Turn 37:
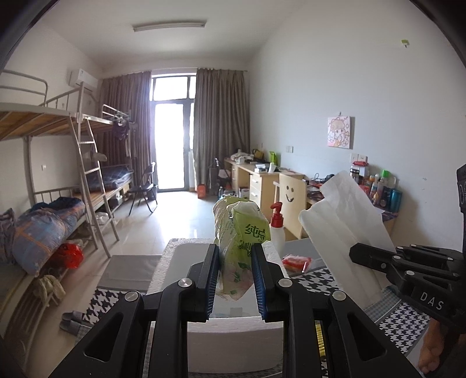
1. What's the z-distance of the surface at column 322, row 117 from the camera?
1.55m
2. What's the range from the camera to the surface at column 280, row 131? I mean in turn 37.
2.46m
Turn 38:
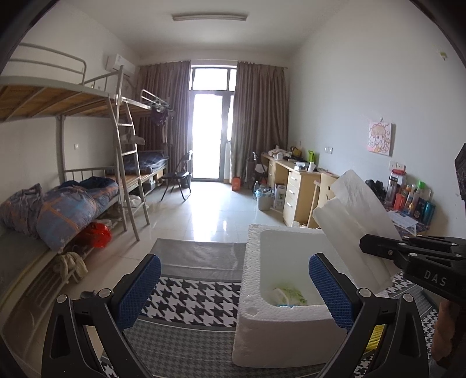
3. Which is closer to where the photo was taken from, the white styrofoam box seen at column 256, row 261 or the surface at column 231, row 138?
The white styrofoam box seen at column 256, row 261
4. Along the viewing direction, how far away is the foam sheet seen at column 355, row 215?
0.15m
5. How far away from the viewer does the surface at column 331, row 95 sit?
1.84m
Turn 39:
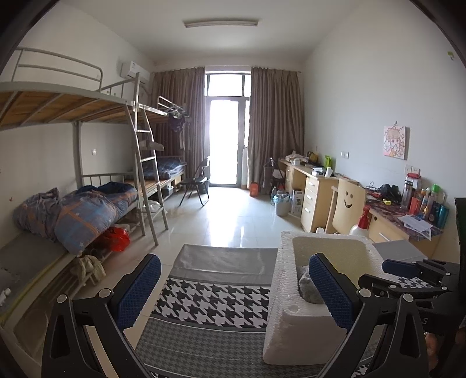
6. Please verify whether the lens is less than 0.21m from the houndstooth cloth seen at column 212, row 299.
No
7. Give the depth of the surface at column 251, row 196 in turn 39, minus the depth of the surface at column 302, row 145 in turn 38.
0.56m
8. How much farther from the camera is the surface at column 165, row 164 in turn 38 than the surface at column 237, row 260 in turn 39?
2.84m
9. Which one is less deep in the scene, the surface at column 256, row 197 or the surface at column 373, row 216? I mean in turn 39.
The surface at column 373, row 216
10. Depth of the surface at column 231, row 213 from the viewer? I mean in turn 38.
2.52m
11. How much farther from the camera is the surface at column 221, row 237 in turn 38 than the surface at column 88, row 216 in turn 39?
1.10m
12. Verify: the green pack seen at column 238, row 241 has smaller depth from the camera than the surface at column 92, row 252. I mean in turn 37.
Yes
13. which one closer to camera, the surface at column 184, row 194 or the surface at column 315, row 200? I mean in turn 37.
The surface at column 315, row 200
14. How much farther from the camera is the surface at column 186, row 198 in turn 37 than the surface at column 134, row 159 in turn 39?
1.80m
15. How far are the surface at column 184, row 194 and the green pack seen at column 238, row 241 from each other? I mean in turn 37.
3.66m
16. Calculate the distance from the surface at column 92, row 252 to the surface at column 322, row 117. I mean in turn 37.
2.90m
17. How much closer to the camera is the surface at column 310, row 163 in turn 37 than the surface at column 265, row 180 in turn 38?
1.24m
